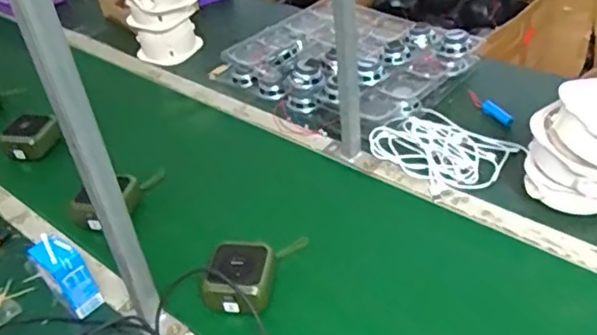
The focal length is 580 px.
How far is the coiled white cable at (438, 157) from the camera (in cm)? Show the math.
Endpoints: (373, 128), (498, 179)
Real size ≈ 23.2 cm
Size in pixels = √((498 − 373)² + (179 − 128)²) = 135 px
Distance from the camera = focal length × real size ÷ size in pixels = 580 × 23.2 ÷ 135 = 99.7 cm
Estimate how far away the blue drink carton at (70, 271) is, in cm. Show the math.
Endpoints: (40, 236), (94, 310)
Real size ≈ 12.8 cm
Size in pixels = √((94 − 40)² + (310 − 236)²) = 92 px
Distance from the camera = focal length × real size ÷ size in pixels = 580 × 12.8 ÷ 92 = 80.7 cm
